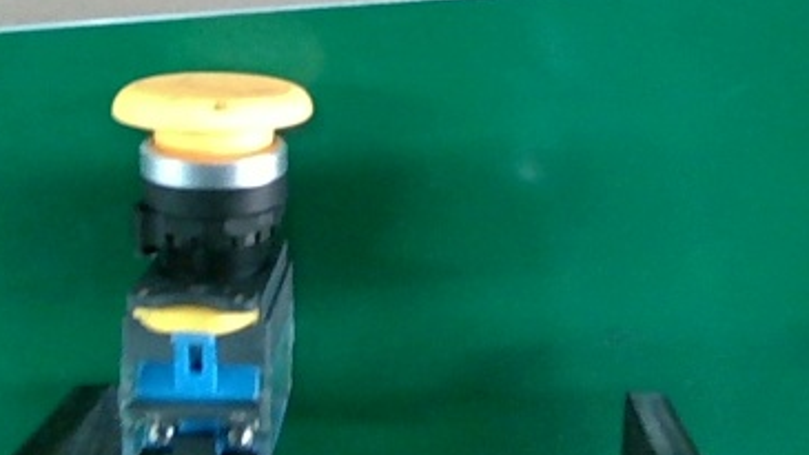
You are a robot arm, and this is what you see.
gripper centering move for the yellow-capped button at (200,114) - 34 mm left, 57 mm up
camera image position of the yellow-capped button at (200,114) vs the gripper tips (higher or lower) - higher
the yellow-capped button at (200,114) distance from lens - 162 mm
